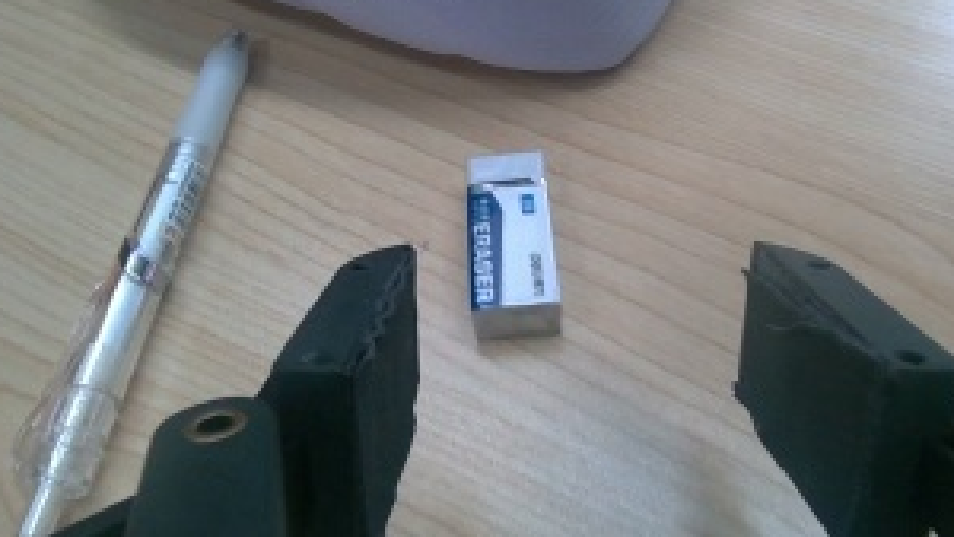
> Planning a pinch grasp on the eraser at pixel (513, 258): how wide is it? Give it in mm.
17 millimetres, roughly.
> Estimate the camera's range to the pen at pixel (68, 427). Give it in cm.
Depth: 12.6 centimetres.
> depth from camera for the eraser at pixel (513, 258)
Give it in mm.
Depth: 141 millimetres.
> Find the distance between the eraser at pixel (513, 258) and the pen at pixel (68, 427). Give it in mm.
88 millimetres or so.
